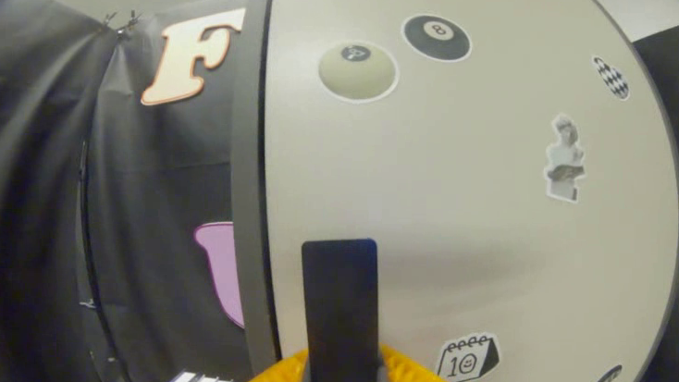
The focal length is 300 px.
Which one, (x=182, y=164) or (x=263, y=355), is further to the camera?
(x=182, y=164)

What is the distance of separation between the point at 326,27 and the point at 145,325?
2.538ft

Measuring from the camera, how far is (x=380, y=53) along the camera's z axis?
14.2 cm

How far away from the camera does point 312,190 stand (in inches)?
5.18

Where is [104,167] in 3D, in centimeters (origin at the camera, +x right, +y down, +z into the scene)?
(-58.3, -9.0, 59.1)

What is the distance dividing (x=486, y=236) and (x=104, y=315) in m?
0.86

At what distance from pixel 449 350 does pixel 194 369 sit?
69.9cm

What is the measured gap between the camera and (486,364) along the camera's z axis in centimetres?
13.0

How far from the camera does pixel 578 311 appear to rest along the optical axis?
132 millimetres

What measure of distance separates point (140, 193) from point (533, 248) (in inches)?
28.33

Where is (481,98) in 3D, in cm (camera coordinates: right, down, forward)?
(7.2, -5.7, 13.8)

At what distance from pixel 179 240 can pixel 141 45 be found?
2.104 ft

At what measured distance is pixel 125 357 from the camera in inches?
21.09

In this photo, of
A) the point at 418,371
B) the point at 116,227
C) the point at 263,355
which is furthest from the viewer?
the point at 116,227

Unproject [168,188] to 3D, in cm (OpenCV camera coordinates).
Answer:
(-37.0, -1.8, 58.7)

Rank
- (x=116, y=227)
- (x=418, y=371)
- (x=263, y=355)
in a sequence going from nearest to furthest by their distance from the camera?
(x=418, y=371), (x=263, y=355), (x=116, y=227)

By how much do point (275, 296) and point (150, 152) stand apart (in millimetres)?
635

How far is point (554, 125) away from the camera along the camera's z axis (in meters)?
0.14

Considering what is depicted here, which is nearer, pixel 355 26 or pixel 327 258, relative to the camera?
pixel 327 258

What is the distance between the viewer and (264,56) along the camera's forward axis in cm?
14.4

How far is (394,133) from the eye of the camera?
13.6 centimetres

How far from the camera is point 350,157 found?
0.439 ft

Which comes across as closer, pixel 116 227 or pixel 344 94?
pixel 344 94
